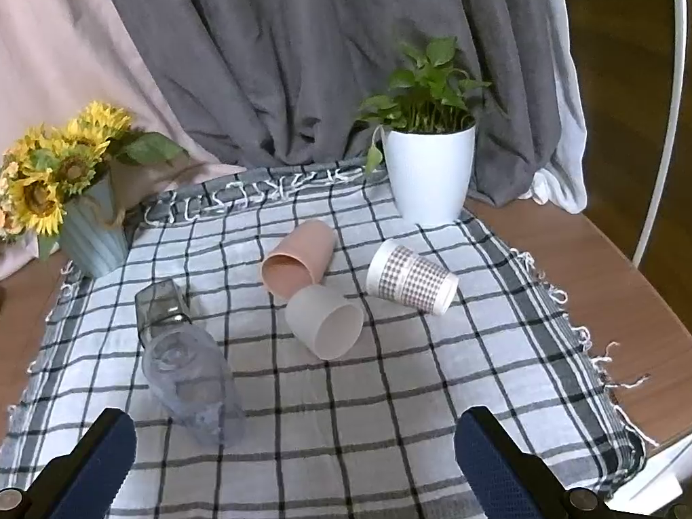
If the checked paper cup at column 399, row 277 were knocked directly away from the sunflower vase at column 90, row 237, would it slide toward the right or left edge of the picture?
right

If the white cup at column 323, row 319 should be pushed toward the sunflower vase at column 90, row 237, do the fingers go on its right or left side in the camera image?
right

